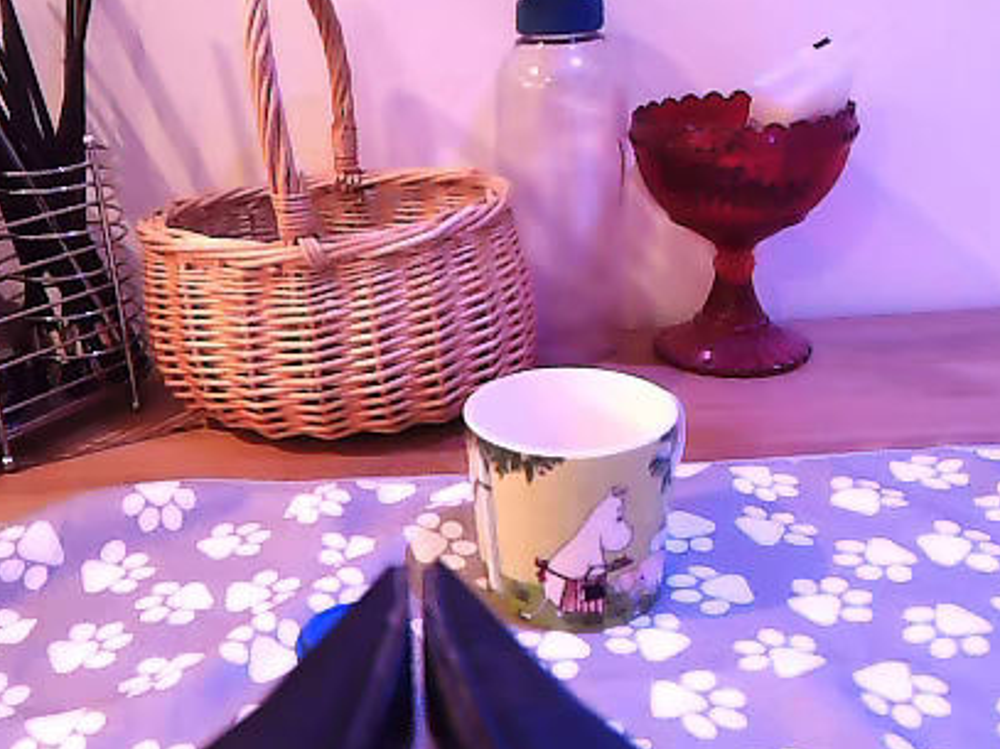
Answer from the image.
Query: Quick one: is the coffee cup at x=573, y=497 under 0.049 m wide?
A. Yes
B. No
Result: B. No
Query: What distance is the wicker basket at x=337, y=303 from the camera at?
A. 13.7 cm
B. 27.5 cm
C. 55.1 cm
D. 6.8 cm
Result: C. 55.1 cm
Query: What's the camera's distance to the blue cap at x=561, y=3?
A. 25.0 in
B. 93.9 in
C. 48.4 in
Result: A. 25.0 in
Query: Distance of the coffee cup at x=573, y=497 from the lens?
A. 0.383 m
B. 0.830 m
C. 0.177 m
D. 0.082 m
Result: A. 0.383 m
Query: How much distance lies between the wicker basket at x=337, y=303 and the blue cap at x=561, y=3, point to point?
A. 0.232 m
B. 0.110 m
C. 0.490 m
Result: A. 0.232 m
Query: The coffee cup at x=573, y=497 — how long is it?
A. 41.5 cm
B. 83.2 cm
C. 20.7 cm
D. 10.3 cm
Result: D. 10.3 cm
